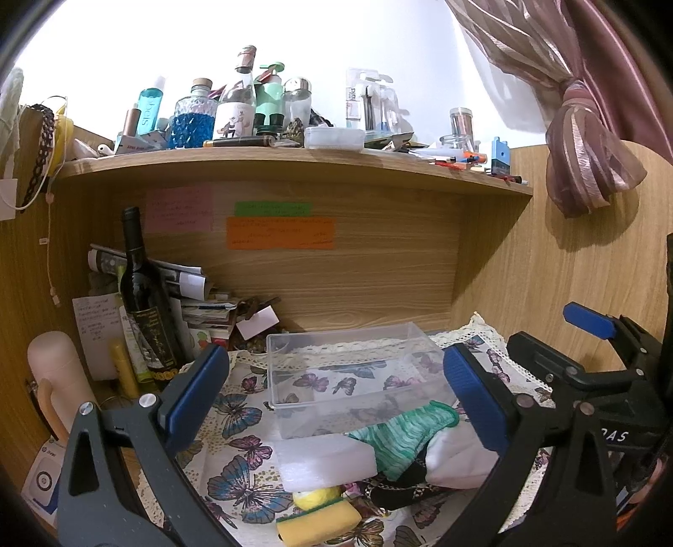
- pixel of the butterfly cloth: <236, 416>
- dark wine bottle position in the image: <145, 303>
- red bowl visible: False.
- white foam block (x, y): <324, 460>
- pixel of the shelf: <294, 162>
